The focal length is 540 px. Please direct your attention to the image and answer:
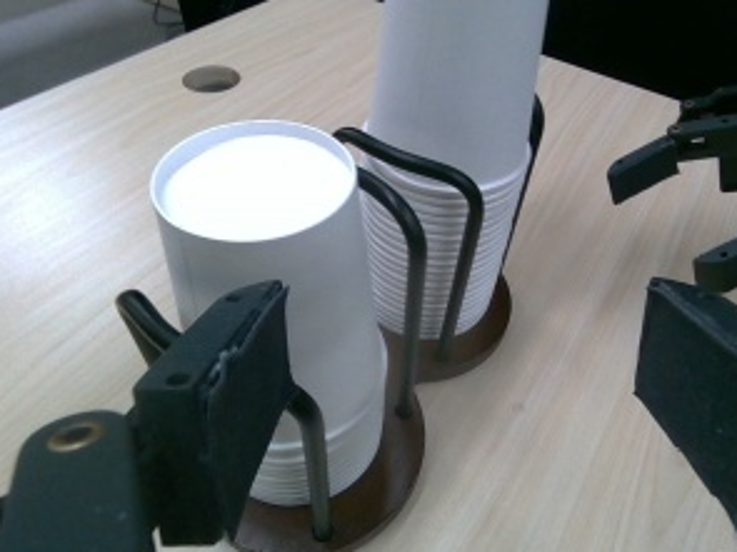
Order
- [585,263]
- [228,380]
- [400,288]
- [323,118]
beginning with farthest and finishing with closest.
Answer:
[323,118]
[585,263]
[400,288]
[228,380]

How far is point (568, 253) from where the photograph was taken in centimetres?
34.9

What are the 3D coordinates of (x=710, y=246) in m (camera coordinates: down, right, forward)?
(-0.021, 0.237, 0.357)

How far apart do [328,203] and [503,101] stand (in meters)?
0.088

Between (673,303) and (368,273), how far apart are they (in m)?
0.104

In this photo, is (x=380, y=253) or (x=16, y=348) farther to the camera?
(x=16, y=348)

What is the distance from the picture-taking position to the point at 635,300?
1.054ft

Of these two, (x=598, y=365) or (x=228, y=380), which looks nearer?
(x=228, y=380)

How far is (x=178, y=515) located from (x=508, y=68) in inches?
6.74

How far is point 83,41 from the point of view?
1.773 m

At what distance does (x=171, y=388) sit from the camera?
2.72 inches

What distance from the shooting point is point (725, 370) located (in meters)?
0.071

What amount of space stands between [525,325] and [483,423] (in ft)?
0.228

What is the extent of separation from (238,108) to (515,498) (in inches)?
14.36

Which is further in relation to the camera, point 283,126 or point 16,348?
point 16,348

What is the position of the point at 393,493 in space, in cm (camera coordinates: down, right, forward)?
(9.3, 1.1, 23.0)

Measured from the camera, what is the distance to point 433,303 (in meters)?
0.264

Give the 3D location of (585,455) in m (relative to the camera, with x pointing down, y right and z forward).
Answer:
(0.087, 0.105, 0.254)

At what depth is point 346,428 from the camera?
0.196 meters

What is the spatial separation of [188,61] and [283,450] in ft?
1.400

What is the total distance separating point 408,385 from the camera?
0.236m

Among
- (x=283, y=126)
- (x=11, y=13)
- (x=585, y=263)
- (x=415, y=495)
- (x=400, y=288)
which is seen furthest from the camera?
(x=11, y=13)

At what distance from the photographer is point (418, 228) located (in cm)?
17.6
